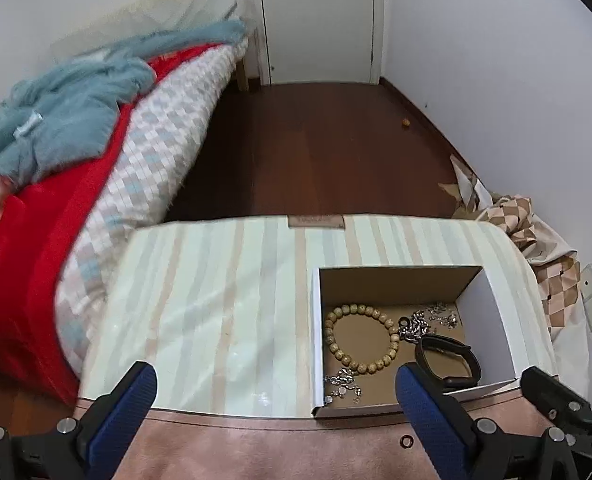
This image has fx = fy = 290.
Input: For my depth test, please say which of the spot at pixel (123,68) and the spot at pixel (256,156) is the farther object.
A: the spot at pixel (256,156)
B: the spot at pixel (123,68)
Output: A
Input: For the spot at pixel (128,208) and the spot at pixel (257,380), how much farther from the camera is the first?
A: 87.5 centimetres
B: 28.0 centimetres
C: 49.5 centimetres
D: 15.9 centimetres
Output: D
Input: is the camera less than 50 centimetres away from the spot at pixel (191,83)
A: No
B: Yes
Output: A
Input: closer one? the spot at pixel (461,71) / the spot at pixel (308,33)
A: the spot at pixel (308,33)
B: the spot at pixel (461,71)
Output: B
